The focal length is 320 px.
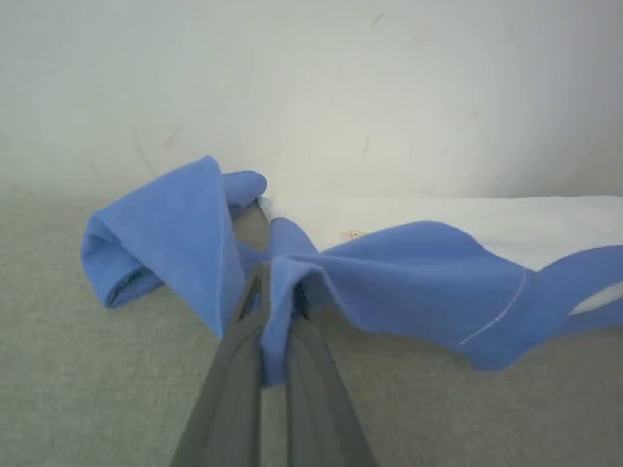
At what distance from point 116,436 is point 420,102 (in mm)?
403

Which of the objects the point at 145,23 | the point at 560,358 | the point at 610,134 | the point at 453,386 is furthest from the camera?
the point at 610,134

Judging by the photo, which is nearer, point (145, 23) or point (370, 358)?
point (370, 358)

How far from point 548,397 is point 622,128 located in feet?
1.48

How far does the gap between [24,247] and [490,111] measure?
0.48 meters

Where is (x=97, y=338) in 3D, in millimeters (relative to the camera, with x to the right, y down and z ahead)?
(-115, 57, 158)

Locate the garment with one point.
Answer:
[421,272]

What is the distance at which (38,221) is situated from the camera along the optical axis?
23.2cm

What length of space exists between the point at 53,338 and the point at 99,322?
2.3 centimetres

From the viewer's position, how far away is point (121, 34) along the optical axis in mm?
286

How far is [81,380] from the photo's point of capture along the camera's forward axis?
0.14 m

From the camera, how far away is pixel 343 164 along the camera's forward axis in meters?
0.41

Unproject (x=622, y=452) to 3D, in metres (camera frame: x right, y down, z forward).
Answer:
(0.157, 0.110, 0.156)

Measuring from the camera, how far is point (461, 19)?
327mm

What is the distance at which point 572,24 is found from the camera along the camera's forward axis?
0.34 m

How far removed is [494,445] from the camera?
147mm

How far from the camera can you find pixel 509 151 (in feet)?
1.44

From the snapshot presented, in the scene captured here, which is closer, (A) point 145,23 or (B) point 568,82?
(A) point 145,23
